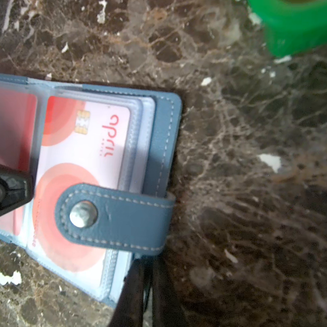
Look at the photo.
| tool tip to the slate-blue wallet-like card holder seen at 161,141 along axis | 0.023 meters |
